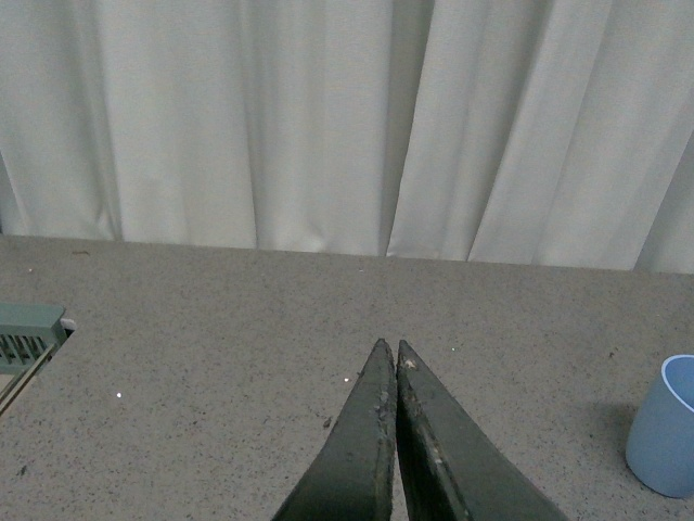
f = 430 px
Query: I'd like the distance from the camera to the surface at <267, 219>. Give it in centimetres. No need to be exact.
Result: 66 centimetres
Query: Give me the range from the camera to the surface at <604, 339>. Give it in centimetres. No need to be exact.
Result: 53 centimetres
Query: Am I right that the surface at <244, 237> is closer to the camera than the surface at <268, 73>, or not?
Result: No
Query: depth of the surface at <531, 410>
Give it in centimetres. No need to be exact.
Result: 43 centimetres
Query: how about the surface at <43, 270>, is it farther than 24 centimetres from the camera
Result: Yes
